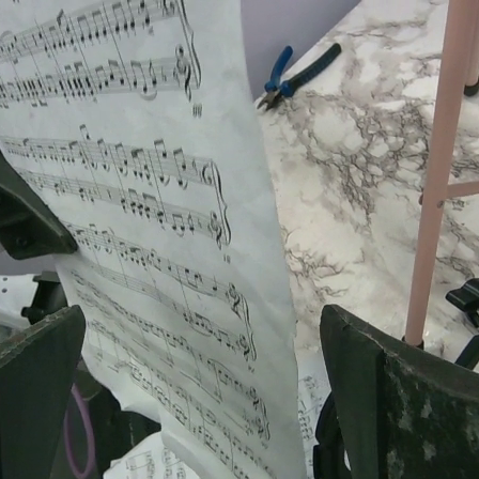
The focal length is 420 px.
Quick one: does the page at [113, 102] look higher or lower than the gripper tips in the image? higher
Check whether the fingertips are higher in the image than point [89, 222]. no
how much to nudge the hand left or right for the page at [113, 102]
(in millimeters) left: 25 mm
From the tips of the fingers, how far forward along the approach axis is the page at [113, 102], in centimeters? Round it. 4 cm
